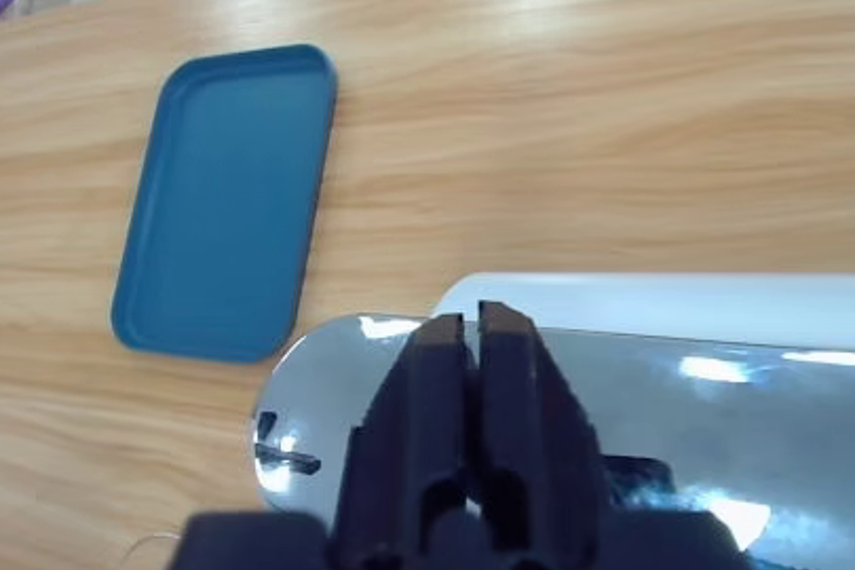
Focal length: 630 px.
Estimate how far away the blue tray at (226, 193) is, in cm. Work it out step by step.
Actual size: about 24.0 cm
Edges: (194, 356), (255, 52)
Apparent size = sqrt((255 - 194)^2 + (356 - 52)^2) = 310 px
Depth = focal length * actual size / apparent size = 630 * 24.0 / 310 = 48.8 cm
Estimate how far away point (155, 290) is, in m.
0.487
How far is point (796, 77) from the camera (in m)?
0.334
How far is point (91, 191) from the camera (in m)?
0.538
